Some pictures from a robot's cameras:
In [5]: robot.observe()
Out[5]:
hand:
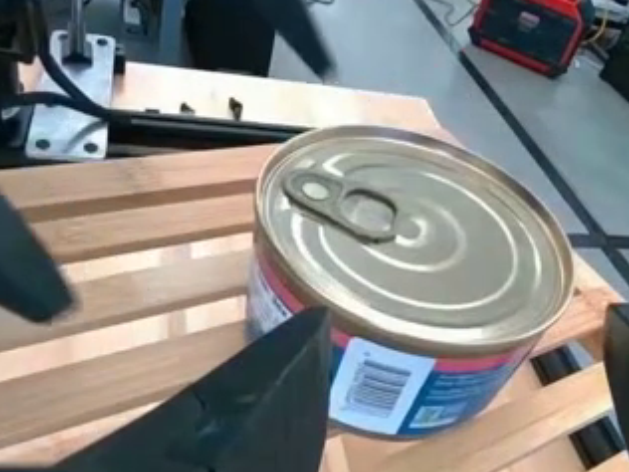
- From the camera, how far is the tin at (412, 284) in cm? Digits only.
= 14.7
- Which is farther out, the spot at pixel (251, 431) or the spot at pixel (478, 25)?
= spot at pixel (478, 25)
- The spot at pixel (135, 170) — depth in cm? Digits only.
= 23.9
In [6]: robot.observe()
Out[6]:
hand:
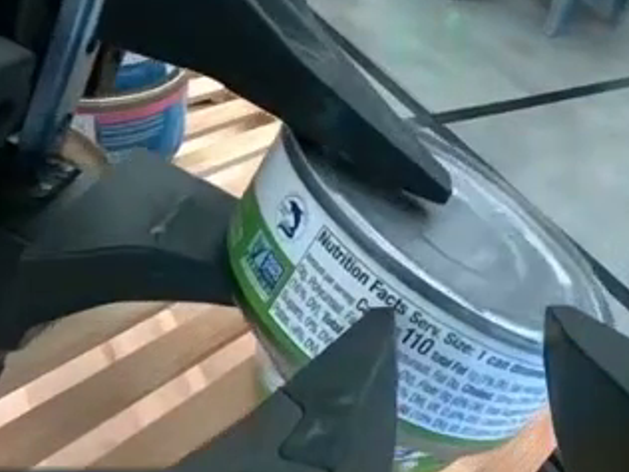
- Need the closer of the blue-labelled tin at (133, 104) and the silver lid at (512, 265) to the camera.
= silver lid
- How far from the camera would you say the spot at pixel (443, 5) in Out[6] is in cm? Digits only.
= 325.7
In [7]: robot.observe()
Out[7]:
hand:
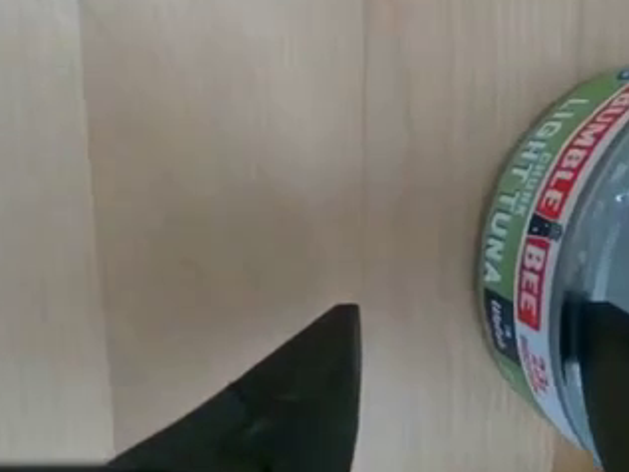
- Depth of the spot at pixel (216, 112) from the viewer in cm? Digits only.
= 11.4
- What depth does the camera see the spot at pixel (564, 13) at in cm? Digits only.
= 12.6
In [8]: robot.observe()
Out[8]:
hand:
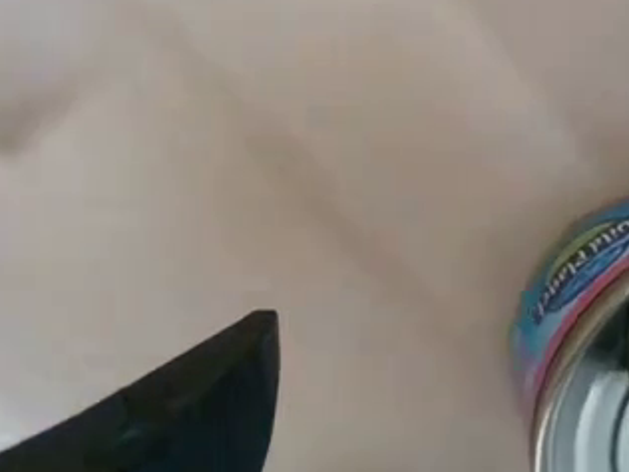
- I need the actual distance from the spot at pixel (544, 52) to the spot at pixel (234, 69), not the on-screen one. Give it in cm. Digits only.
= 6.0
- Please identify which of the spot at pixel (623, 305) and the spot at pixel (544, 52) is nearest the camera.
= spot at pixel (623, 305)
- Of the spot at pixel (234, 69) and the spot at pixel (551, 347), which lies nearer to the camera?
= spot at pixel (551, 347)
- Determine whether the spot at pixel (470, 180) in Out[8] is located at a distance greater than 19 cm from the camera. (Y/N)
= N.
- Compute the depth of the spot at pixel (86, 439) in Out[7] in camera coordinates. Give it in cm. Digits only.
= 12.0
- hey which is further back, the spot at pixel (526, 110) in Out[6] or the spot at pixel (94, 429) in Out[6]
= spot at pixel (526, 110) in Out[6]
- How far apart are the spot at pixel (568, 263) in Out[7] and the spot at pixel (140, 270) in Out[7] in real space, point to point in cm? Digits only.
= 7.3
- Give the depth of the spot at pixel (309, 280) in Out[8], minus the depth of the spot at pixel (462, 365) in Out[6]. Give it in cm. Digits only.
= 2.4
